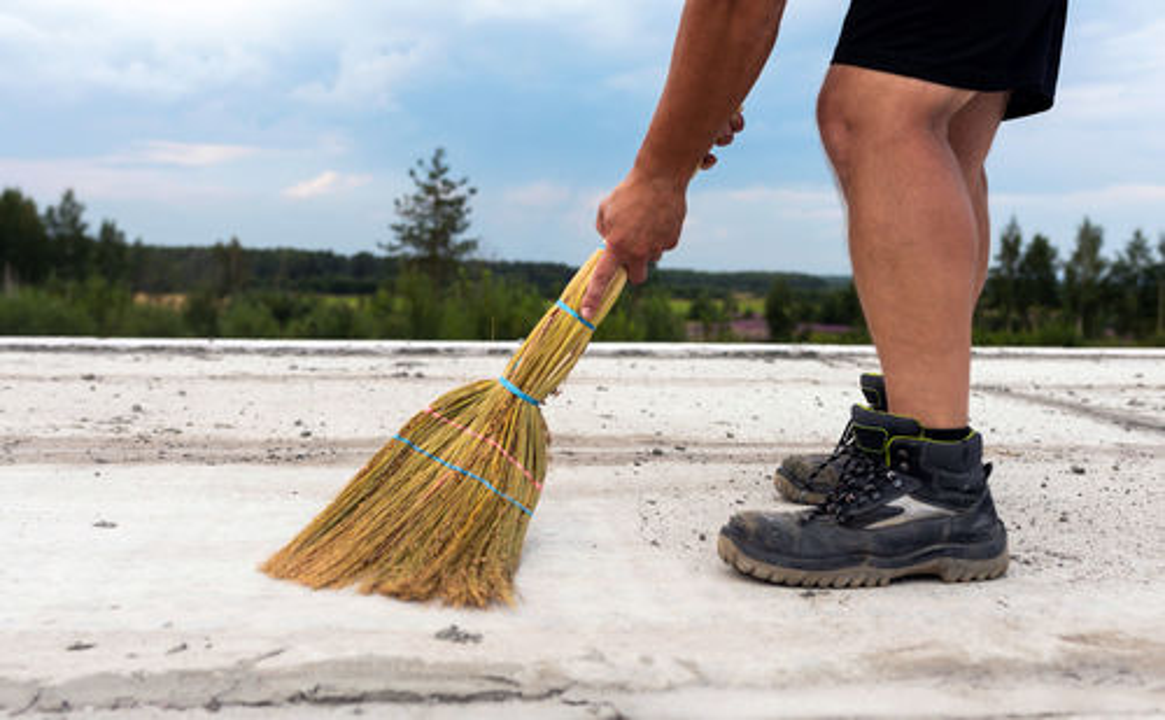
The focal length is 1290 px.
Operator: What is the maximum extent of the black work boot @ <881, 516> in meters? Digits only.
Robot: 0.3
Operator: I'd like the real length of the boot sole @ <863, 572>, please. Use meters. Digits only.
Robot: 0.3
